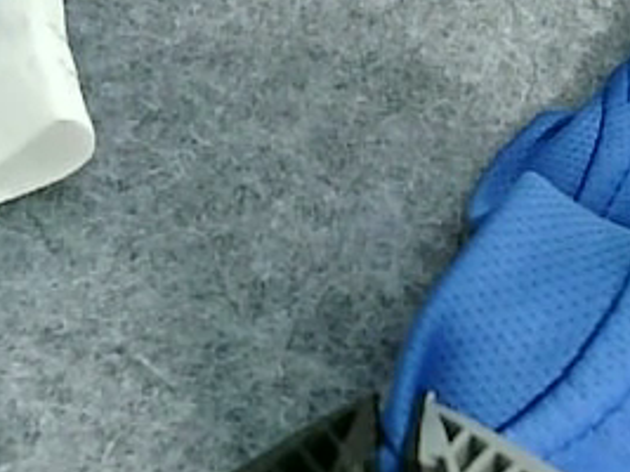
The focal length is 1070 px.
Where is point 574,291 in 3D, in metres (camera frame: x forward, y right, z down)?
(0.147, 0.036, 0.008)

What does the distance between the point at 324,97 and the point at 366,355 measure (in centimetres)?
4.1

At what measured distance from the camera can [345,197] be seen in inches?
6.66

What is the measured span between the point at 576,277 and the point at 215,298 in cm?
5.4

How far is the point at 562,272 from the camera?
0.148 m

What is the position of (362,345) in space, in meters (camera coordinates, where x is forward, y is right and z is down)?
(0.167, 0.007, 0.017)

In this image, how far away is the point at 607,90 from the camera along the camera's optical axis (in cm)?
17.3

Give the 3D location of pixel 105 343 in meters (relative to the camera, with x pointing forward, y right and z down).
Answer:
(0.161, -0.031, 0.016)

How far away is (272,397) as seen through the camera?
164 mm

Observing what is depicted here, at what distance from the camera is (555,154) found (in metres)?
0.170

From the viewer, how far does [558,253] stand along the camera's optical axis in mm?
150

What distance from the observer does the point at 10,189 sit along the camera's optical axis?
155 mm

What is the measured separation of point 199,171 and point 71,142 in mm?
21

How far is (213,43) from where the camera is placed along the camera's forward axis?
0.550 ft

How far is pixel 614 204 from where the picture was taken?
17.0 cm

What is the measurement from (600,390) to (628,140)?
4.7 centimetres
